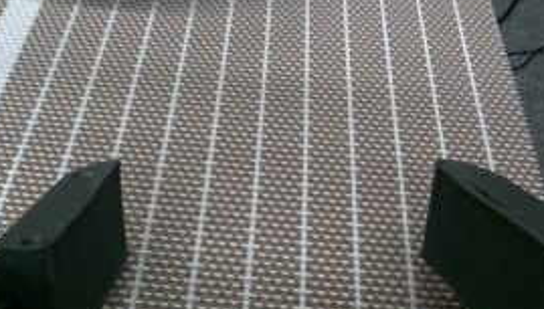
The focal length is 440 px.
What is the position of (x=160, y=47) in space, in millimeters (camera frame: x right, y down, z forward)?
(-35, -34, 136)

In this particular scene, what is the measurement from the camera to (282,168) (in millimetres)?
119

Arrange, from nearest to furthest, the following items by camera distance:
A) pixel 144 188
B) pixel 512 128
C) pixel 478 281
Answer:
pixel 478 281, pixel 144 188, pixel 512 128

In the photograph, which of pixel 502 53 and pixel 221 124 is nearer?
pixel 221 124

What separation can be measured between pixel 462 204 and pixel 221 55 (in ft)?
0.276

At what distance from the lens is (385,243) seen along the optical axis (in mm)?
111

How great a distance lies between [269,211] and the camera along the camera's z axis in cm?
11.2

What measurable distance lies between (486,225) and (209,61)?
9.0 cm

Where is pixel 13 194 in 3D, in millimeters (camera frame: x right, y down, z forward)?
(-66, 10, 107)

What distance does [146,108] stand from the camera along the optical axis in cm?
12.4

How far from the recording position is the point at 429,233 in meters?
0.107

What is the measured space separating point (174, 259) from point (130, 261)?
0.035 feet

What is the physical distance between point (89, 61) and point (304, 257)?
0.086 metres

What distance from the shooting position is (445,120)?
0.132 meters

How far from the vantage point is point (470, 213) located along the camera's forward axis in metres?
0.081

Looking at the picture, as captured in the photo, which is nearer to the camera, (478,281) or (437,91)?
(478,281)

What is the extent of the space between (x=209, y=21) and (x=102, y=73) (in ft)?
0.128

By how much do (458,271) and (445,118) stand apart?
0.190 ft

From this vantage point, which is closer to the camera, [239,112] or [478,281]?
[478,281]

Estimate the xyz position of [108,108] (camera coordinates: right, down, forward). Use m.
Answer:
(-0.047, -0.013, 0.123)

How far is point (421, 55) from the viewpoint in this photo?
144mm

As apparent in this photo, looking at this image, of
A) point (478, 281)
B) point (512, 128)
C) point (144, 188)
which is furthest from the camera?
point (512, 128)

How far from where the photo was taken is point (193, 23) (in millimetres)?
143
